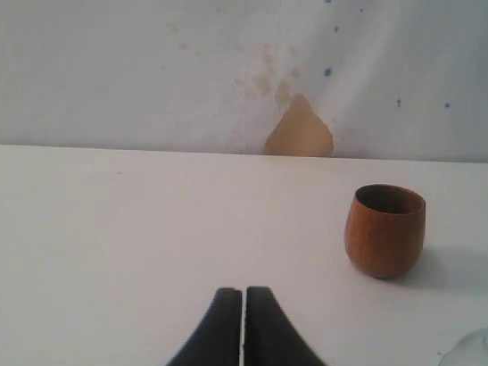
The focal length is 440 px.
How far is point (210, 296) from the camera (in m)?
0.416
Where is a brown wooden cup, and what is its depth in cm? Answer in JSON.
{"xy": [384, 231], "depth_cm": 41.0}
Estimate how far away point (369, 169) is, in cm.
69.9
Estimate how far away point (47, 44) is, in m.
0.692
